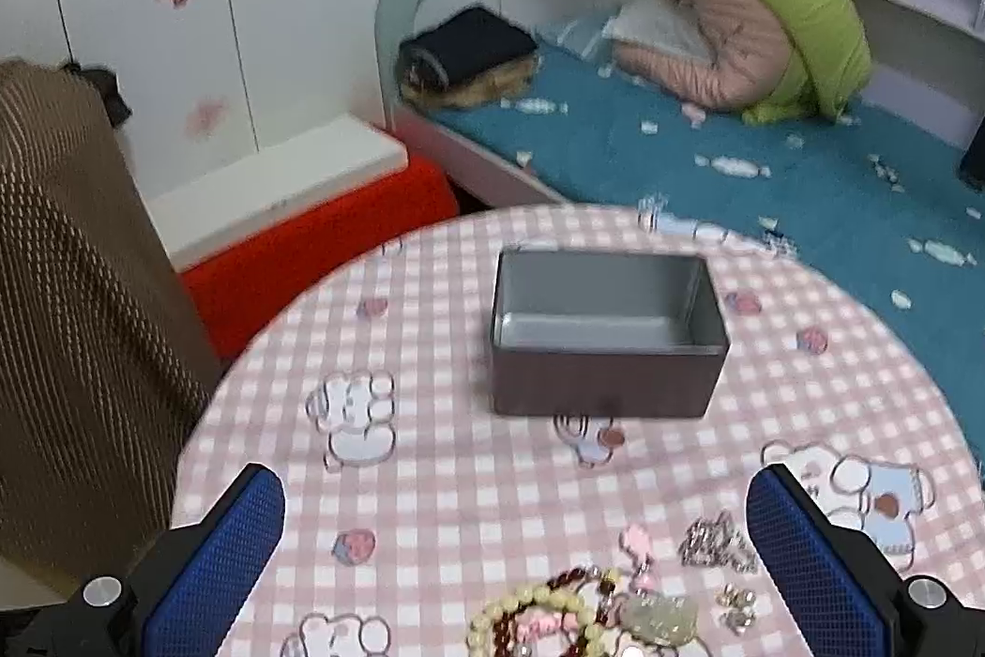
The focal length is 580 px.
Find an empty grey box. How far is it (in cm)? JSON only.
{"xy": [610, 331], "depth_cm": 43.1}
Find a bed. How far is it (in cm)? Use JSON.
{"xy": [797, 174], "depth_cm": 116.3}
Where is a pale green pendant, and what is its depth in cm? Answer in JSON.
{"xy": [656, 615], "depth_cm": 26.9}
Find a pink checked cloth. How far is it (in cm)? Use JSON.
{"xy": [442, 510], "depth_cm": 32.6}
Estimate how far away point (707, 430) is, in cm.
36.4
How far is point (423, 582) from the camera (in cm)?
29.2
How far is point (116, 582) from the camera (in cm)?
6.5
